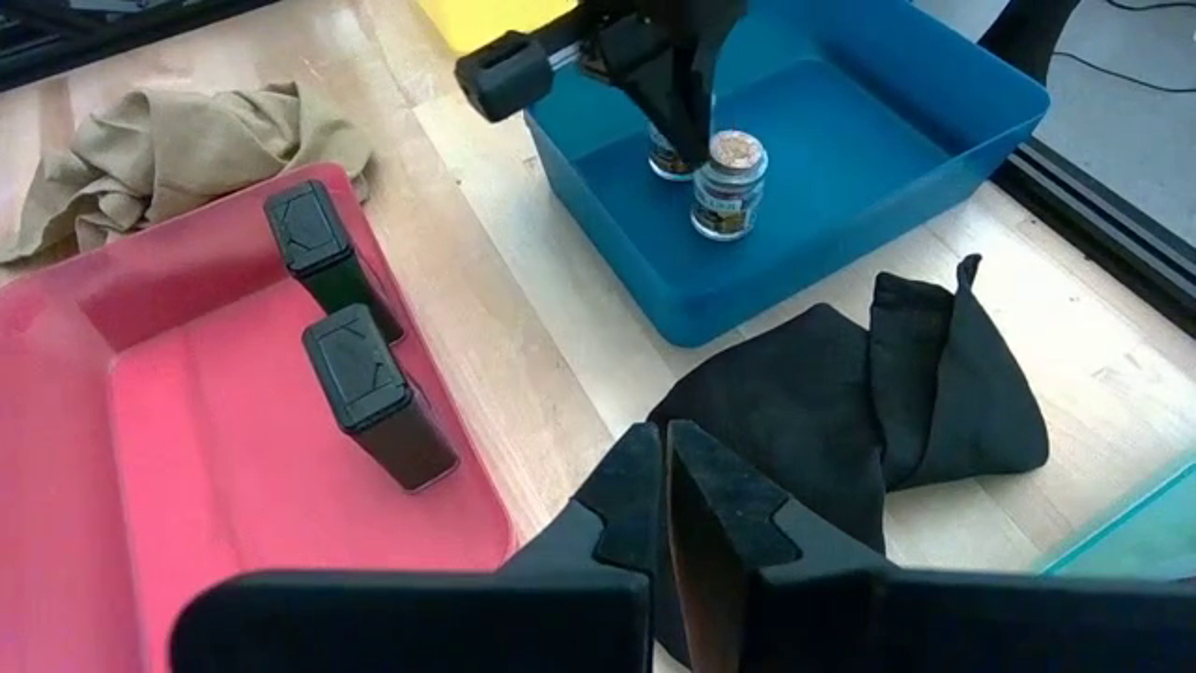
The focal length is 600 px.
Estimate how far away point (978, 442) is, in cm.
24.9
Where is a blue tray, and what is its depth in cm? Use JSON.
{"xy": [890, 113], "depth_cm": 42.3}
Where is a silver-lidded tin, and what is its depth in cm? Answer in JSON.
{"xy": [729, 180], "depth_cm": 33.0}
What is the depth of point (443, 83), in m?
0.468
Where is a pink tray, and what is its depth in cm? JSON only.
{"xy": [189, 477], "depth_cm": 31.3}
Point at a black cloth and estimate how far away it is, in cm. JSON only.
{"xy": [862, 412], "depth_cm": 26.0}
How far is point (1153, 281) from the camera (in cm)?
32.9
